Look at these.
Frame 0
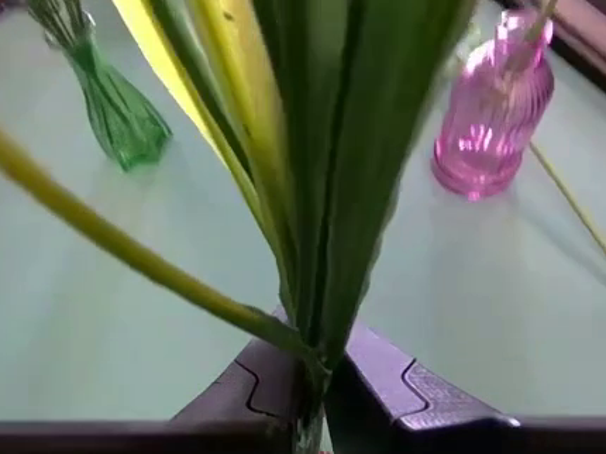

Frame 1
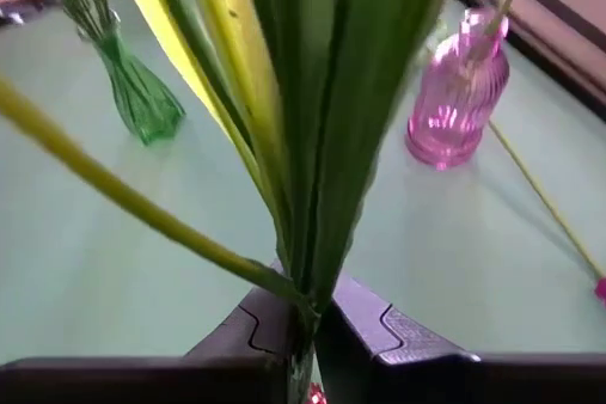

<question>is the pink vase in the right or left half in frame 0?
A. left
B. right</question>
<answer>B.</answer>
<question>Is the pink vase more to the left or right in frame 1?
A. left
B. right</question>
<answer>B.</answer>
